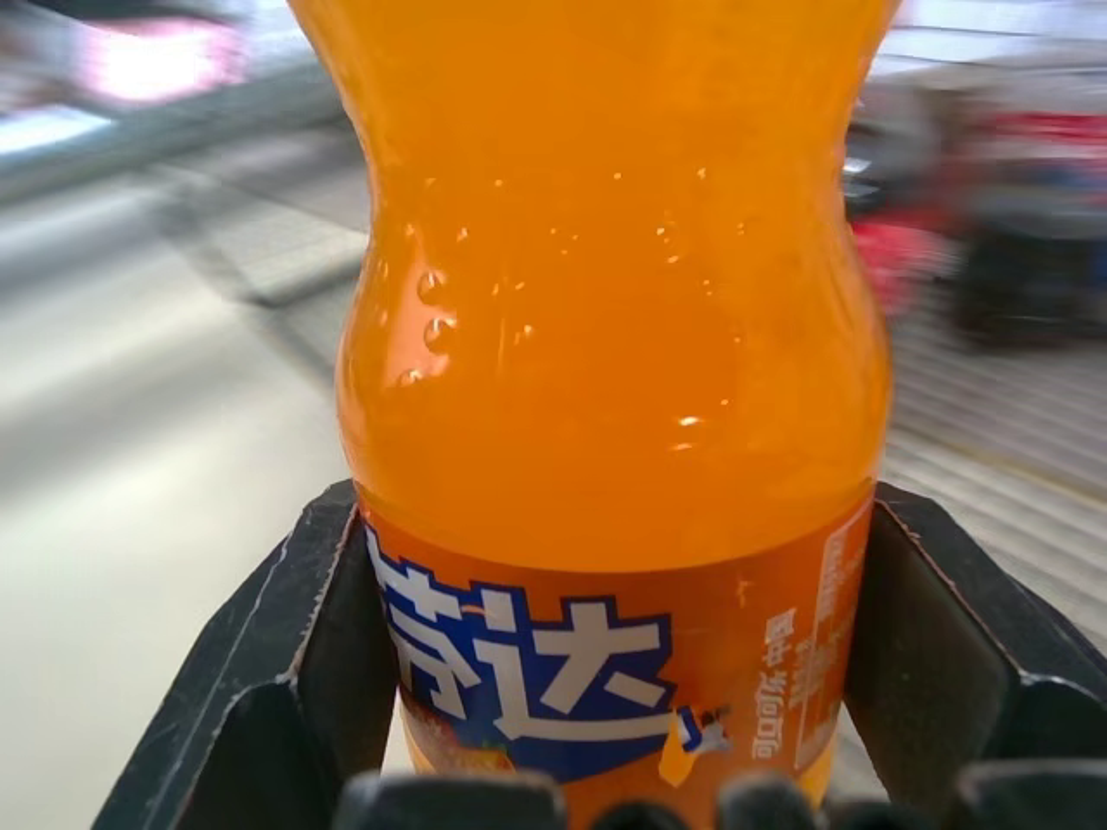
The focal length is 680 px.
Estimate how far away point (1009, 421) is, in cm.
25.0
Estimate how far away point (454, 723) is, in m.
0.07
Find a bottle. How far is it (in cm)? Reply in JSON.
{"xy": [628, 554], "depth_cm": 5.7}
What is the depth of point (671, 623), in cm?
6.0
